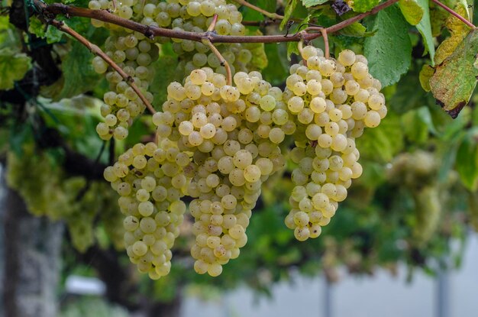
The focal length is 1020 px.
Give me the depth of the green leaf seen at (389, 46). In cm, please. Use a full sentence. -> From the viewpoint of this photo, the green leaf seen at (389, 46) is 89.8 cm away.
